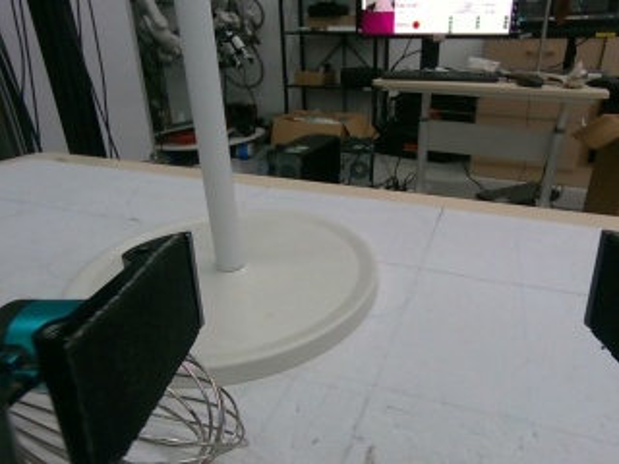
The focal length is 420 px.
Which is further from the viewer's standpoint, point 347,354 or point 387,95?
point 387,95

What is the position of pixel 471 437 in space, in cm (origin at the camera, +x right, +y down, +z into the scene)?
(7.1, 9.1, 17.8)

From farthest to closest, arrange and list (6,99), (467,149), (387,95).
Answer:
1. (387,95)
2. (467,149)
3. (6,99)

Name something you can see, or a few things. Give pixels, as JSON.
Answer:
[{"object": "wires", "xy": [184, 422]}]

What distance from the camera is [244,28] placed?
3.125m

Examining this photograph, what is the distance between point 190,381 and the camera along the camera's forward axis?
0.211m

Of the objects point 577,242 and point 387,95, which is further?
point 387,95

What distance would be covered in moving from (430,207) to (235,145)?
9.130 feet

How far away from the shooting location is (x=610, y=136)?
4.306ft

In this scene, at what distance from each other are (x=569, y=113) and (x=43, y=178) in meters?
2.474

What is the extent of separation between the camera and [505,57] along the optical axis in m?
2.167

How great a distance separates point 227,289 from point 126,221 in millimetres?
189

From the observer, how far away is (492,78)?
4.812ft

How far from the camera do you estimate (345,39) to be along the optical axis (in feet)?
10.308

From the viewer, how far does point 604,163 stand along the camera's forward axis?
1463 millimetres

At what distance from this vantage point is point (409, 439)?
0.591 ft

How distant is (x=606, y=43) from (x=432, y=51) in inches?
38.14

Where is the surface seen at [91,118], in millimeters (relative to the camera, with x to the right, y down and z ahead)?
(-714, -374, 1453)
